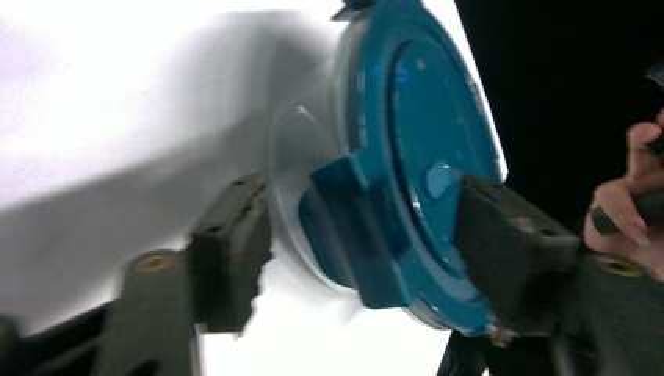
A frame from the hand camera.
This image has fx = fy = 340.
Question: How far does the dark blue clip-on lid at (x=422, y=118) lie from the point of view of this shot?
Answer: Estimated at 133mm.

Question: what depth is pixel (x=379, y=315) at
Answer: About 202mm.

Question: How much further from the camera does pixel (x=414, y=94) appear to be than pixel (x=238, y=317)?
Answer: Roughly 58mm.

